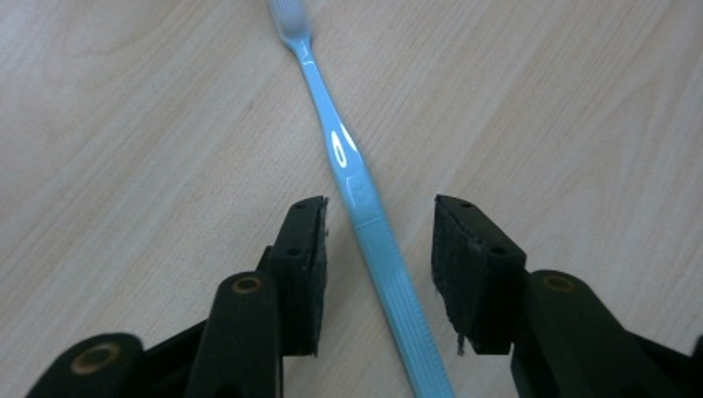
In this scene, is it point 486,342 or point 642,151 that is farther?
point 642,151

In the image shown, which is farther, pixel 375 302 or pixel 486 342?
pixel 375 302

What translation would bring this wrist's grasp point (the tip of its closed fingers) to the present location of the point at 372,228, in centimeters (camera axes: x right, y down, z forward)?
(-0.2, 0.3, 1.7)

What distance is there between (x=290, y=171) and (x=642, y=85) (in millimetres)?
146

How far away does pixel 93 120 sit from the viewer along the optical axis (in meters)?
0.135

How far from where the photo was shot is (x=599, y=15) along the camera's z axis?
5.82 inches

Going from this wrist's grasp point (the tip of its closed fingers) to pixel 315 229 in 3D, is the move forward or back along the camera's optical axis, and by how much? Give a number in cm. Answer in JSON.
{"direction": "back", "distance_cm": 2.7}

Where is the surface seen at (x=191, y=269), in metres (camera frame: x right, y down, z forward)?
(-0.058, 0.025, 0.130)

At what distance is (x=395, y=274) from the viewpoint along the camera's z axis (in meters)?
0.129

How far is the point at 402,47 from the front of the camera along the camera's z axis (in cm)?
14.3

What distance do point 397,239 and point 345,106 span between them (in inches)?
2.15

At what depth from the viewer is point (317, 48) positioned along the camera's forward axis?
0.142 meters

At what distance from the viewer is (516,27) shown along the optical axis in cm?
14.6

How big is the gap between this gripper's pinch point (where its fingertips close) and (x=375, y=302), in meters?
0.035

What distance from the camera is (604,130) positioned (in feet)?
0.467

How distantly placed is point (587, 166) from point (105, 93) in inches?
7.44

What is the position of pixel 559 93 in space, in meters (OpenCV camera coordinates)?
(0.083, -0.042, 0.143)

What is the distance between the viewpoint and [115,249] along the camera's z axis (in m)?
0.130

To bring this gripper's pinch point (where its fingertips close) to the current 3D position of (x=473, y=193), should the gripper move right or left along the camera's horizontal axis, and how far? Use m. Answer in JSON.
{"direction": "right", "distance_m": 0.037}

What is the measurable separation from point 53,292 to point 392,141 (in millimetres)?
134

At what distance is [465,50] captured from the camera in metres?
0.144

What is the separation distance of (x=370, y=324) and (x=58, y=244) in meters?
0.117

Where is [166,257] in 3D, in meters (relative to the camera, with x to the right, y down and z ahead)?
(-0.067, 0.021, 0.130)

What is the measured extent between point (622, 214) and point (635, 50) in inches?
2.70

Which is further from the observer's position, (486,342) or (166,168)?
(166,168)
